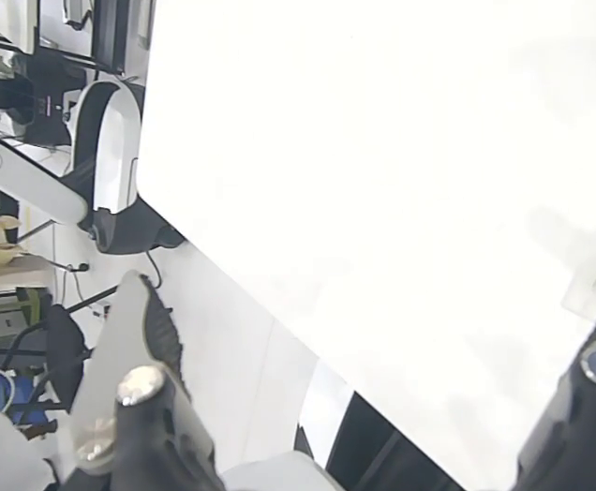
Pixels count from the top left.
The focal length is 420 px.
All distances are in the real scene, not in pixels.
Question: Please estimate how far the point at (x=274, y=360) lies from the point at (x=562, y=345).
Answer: 1.572 metres

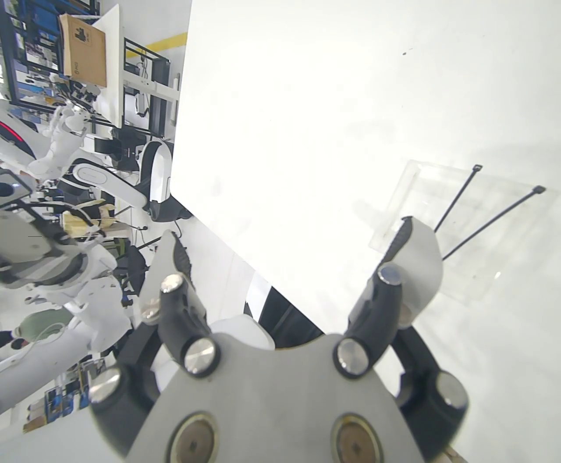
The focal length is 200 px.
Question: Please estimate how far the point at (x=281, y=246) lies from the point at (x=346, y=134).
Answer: 0.211 metres

